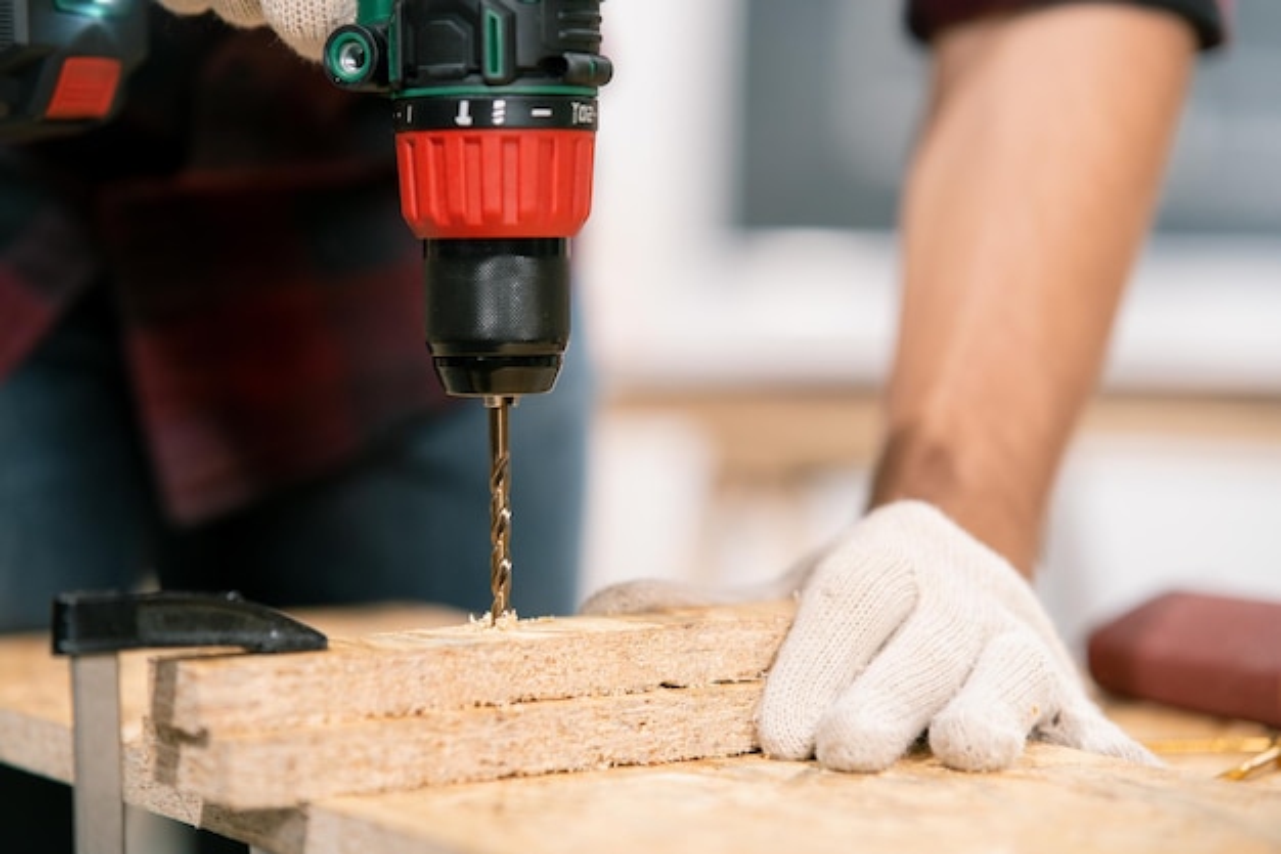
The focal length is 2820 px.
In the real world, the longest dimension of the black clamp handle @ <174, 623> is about 7.5 cm.
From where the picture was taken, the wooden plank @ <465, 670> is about 78.3 cm away.
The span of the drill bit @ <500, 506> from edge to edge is 0.6 cm.
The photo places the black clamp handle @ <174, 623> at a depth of 77.4 cm.
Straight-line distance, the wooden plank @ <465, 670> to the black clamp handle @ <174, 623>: 8.1 cm.
